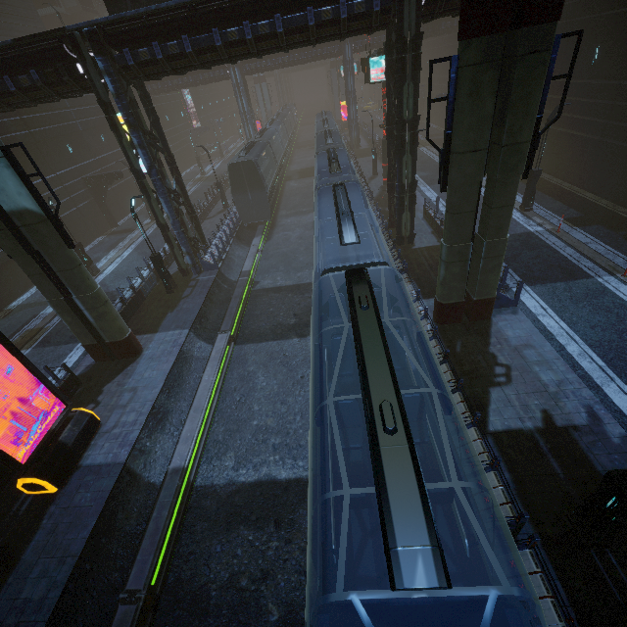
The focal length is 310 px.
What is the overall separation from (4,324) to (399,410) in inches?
988

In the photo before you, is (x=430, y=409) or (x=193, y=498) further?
(x=193, y=498)

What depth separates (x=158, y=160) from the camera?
18.5 m

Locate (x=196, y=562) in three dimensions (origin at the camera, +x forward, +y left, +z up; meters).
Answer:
(8.75, 3.27, -6.96)

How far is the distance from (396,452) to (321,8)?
54.7ft

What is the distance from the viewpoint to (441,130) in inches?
1698

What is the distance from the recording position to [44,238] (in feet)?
35.9

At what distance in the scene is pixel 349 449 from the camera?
19.1ft

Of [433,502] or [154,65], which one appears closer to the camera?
[433,502]

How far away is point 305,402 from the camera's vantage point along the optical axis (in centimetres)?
1245

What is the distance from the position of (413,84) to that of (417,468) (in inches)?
646

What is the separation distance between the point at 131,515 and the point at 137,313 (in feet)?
36.6

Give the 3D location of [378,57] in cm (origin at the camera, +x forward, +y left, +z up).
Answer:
(2041, -424, 1668)

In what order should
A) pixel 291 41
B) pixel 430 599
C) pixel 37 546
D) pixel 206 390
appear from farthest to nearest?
pixel 291 41
pixel 206 390
pixel 37 546
pixel 430 599

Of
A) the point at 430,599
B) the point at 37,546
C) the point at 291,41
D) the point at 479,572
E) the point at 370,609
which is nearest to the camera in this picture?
the point at 430,599

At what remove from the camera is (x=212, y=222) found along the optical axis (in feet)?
92.2

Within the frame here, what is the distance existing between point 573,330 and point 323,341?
9.44m

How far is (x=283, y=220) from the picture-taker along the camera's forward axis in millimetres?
28672

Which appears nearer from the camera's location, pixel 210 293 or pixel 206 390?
pixel 206 390

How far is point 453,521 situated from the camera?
6281 mm

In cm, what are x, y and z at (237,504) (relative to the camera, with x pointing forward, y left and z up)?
(981, 238, -596)

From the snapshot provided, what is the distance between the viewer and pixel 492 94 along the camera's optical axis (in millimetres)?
8195

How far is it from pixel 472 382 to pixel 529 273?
7.67m
